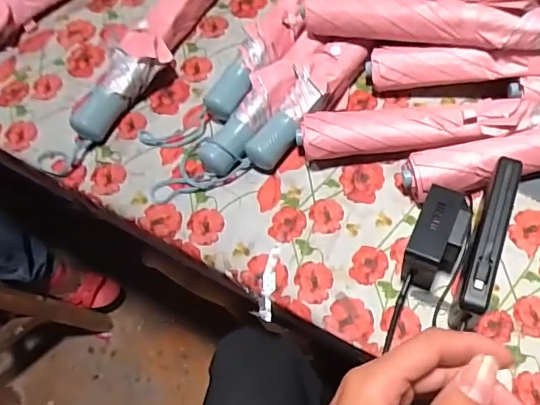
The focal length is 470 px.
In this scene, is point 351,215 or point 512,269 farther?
point 351,215

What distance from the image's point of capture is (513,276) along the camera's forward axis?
1.404ft

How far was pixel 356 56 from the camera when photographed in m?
0.543

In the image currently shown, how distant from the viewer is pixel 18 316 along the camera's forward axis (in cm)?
116.5

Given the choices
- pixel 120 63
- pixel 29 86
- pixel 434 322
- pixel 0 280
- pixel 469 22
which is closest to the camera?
pixel 434 322

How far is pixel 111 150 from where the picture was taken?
1.944 ft

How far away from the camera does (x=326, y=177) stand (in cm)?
51.9

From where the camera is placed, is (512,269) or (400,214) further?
(400,214)

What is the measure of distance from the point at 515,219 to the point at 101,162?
461mm

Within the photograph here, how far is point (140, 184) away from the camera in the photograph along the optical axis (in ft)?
1.847

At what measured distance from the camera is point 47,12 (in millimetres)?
701

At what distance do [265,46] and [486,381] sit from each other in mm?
462

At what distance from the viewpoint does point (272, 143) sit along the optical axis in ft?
1.690

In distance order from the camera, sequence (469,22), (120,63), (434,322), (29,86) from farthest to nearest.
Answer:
1. (29,86)
2. (120,63)
3. (469,22)
4. (434,322)

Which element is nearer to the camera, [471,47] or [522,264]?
[522,264]

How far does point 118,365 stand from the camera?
49.77 inches

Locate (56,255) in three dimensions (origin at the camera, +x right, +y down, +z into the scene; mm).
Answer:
(-456, 122, 1161)

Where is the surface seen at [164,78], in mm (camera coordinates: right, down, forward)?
(-121, -150, 625)

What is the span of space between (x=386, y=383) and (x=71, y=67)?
0.587m

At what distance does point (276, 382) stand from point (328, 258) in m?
0.146

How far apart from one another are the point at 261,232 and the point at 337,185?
96 mm

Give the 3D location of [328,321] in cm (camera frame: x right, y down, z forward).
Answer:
(5.9, 11.5, 45.0)

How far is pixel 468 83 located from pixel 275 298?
1.050 feet
